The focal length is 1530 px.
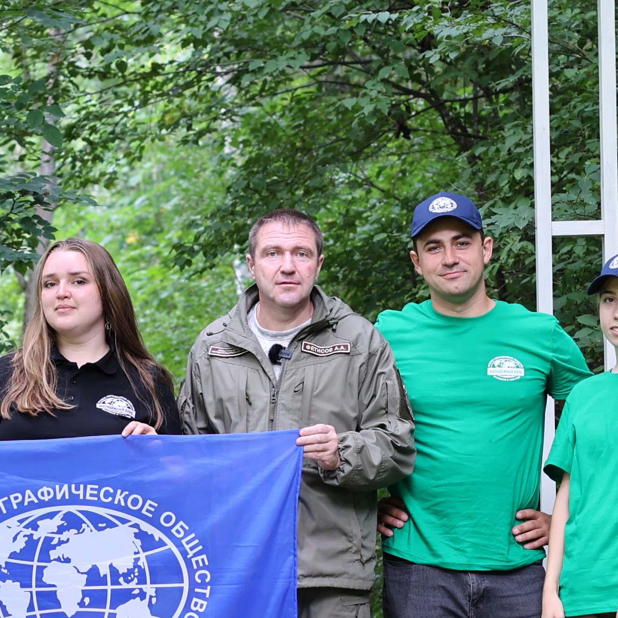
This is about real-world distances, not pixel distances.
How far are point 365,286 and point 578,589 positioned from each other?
4.39 meters

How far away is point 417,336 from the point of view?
5195mm

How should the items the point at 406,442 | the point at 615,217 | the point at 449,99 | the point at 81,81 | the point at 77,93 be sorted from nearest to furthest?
the point at 406,442, the point at 615,217, the point at 449,99, the point at 77,93, the point at 81,81

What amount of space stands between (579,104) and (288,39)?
1918 millimetres

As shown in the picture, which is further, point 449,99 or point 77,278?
point 449,99

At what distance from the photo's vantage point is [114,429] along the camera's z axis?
5019 mm

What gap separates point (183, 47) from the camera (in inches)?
381

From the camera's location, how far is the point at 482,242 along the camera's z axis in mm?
5221

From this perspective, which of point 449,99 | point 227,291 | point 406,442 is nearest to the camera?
point 406,442

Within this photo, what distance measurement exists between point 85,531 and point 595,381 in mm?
1745

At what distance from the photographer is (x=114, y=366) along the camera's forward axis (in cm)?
509

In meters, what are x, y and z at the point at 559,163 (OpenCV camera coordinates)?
(1.22, -0.71, 7.53)

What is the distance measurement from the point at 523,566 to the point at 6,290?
18885mm

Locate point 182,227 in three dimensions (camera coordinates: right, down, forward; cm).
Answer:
(-147, -95, 1776)

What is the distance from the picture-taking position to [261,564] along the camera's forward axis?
4.92m

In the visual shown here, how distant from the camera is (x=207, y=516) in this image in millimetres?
4965

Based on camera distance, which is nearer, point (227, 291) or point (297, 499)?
point (297, 499)

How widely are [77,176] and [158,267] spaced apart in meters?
10.9

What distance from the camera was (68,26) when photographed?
7.97 m

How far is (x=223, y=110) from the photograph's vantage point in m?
10.9

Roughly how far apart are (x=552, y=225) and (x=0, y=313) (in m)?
3.80

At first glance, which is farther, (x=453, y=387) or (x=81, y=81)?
(x=81, y=81)

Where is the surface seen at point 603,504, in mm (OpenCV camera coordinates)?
(941, 626, 4921)
